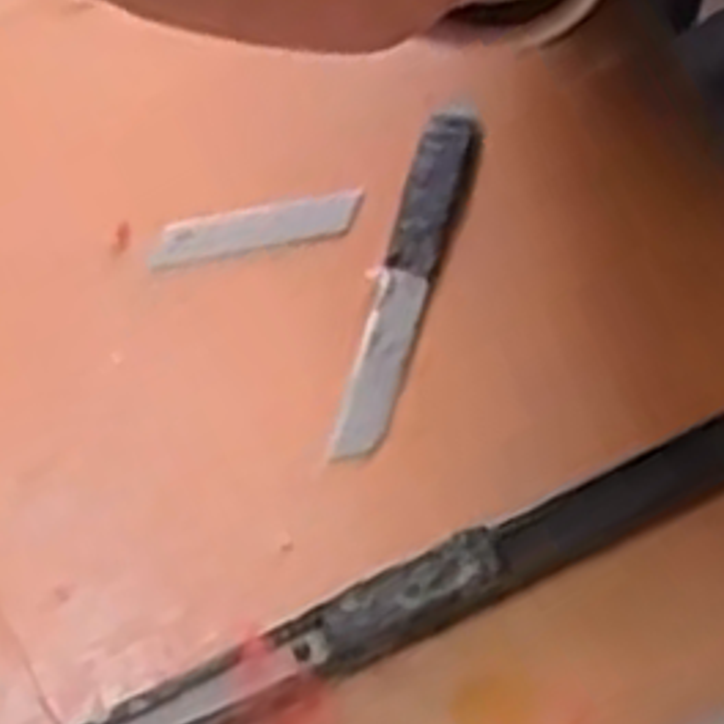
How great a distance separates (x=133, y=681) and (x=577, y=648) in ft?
0.240

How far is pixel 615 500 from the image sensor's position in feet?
0.970

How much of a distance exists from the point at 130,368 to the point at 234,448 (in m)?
0.027

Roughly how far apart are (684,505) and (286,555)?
0.223 ft

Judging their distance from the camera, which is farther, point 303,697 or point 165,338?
point 165,338

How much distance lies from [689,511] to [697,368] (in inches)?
1.06

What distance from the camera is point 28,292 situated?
33.0cm

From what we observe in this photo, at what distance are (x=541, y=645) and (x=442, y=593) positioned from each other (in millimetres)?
19

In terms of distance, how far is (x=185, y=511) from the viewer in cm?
30.1

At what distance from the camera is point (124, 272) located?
329mm

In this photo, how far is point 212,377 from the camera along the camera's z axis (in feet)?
1.038

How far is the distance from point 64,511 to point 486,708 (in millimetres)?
81

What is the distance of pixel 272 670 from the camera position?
28.1 centimetres

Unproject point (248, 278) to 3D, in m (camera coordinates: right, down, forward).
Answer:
(-0.022, -0.016, 0.328)

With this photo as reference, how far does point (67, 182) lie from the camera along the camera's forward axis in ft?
1.119

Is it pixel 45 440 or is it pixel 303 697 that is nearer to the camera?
pixel 303 697

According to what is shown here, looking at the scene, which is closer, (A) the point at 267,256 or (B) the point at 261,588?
(B) the point at 261,588

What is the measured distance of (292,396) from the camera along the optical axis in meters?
0.313

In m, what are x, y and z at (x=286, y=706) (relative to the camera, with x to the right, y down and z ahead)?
(-0.012, 0.055, 0.280)

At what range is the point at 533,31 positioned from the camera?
251mm

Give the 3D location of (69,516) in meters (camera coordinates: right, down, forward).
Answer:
(-0.052, 0.027, 0.302)
